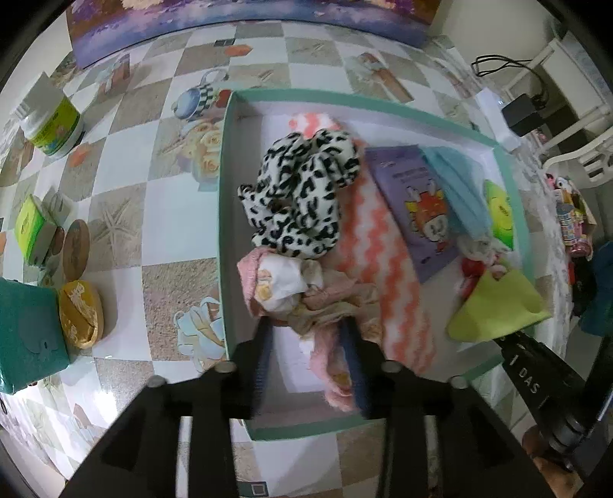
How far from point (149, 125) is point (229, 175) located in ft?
0.38

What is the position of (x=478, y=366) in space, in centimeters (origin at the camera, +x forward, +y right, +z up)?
(15.4, 15.6, -9.3)

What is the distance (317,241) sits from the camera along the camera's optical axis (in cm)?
11.6

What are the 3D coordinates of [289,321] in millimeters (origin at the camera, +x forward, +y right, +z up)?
(115, -8, -29)

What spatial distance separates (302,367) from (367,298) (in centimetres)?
6.3

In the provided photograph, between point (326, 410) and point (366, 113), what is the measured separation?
0.779 ft

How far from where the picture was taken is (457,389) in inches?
2.39

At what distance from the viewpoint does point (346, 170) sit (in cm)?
12.1

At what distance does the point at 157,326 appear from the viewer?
13.5 centimetres

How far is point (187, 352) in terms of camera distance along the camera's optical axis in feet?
0.45

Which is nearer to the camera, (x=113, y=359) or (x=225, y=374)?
(x=225, y=374)

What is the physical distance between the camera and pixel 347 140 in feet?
0.39

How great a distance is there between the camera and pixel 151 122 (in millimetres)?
152

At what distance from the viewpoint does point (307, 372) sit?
0.14 meters

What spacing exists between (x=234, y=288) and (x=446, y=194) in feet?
0.56

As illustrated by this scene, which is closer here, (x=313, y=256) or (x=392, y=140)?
(x=313, y=256)

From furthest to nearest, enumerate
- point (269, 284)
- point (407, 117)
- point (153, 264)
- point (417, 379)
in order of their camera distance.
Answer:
1. point (407, 117)
2. point (153, 264)
3. point (269, 284)
4. point (417, 379)

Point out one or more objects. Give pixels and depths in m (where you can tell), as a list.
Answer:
- leopard-print cloth (299, 202): 0.112 m
- green jar (57, 126)
